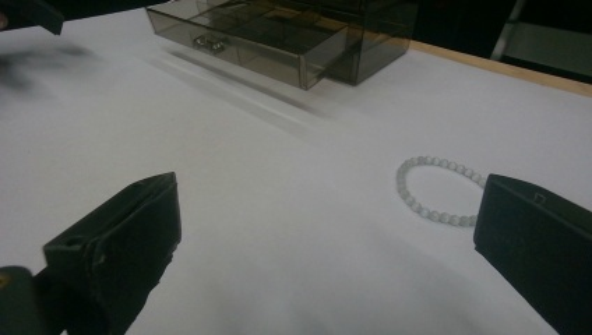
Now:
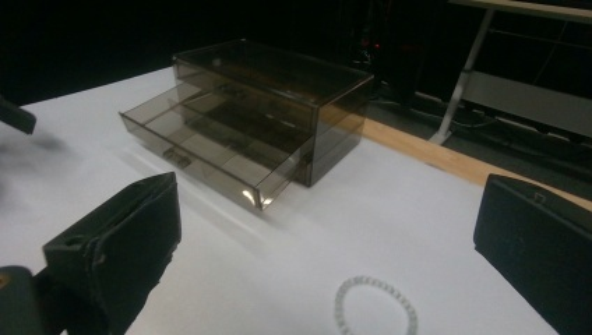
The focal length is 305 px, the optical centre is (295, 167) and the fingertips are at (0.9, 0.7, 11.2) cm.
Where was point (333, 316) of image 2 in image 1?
[395, 190]
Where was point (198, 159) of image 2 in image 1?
[234, 43]
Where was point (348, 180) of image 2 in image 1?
[398, 82]
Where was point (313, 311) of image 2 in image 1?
[371, 187]
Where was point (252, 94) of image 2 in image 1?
out of view
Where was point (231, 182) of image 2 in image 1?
[270, 64]
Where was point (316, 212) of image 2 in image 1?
[364, 106]
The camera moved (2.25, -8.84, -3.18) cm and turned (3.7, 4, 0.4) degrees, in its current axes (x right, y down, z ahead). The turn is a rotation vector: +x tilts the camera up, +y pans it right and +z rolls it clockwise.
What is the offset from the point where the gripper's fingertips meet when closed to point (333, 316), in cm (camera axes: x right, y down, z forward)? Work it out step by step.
Match in image 1: (395, 190)
Lens distortion: small
With the camera's turn undone = (395, 190) rotated by (-3.7, -4, -0.4) degrees = (373, 209)
Disparity in y = 209 - 316 = -107 px
Pixels from centre = 209 - 167 = 42 px
Depth = (focal length · move down - pixels from centre · move ahead) / disparity = (305 · (-8.84) - 42 · (-3.18)) / (-107) = (-2696.2 - (-133.56)) / (-107) = -2562.64 / (-107) = 23.9 cm
Right of the camera = (x - centre x) · depth / focal length = (333 - 295) · 23.9 / 305 = 3.0 cm
Down from the camera = (y - centre y) · depth / focal length = (316 - 167) · 23.9 / 305 = 11.7 cm
From the fingertips = (right, down, depth) - fingertips = (3.0, 11.7, 23.9) - (0.9, 0.7, 11.2) = (2.1, 11.0, 12.7) cm
Between the fingers? no
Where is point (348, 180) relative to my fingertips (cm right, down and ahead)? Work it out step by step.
Match in image 1: (398, 82)
Lens distortion: small
With the camera's turn undone = (398, 82) rotated by (-3.7, -4, -0.4) degrees = (373, 104)
Disparity in y = 104 - 180 = -76 px
Pixels from centre = 104 - 167 = -63 px
Depth = (focal length · move down - pixels from centre · move ahead) / disparity = (305 · (-8.84) - (-63) · (-3.18)) / (-76) = (-2696.2 - 200.34) / (-76) = -2896.54 / (-76) = 38.1 cm
Right of the camera = (x - centre x) · depth / focal length = (348 - 295) · 38.1 / 305 = 6.6 cm
Down from the camera = (y - centre y) · depth / focal length = (180 - 167) · 38.1 / 305 = 1.6 cm
From the fingertips = (right, down, depth) - fingertips = (6.6, 1.6, 38.1) - (0.9, 0.7, 11.2) = (5.7, 0.9, 26.9) cm
Between the fingers? no
